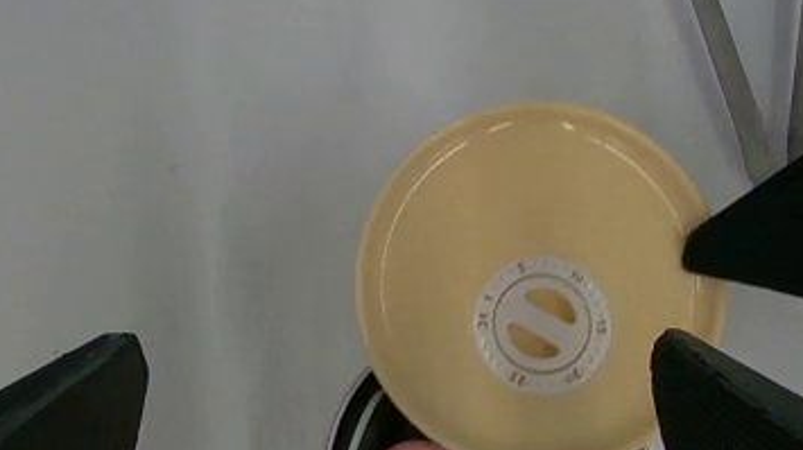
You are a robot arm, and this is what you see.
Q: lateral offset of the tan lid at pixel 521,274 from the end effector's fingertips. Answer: From here, 0.040 m to the right.
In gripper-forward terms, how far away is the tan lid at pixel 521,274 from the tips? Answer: 0.087 m ahead.
